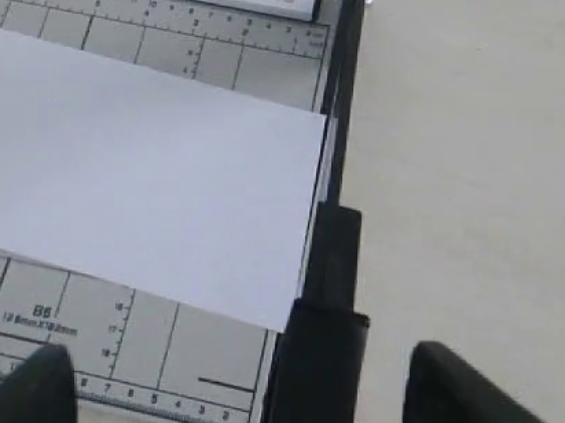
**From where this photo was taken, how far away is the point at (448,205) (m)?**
I'd say 0.347 meters.

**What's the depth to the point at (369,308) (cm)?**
Maybe 32.8 centimeters.

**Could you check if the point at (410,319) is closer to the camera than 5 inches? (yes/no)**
No

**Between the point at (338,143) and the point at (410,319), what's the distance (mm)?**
They're about 98 millimeters apart.

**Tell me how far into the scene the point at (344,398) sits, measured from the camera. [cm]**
Around 15.9 centimeters.

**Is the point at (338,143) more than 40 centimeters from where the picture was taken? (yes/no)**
No

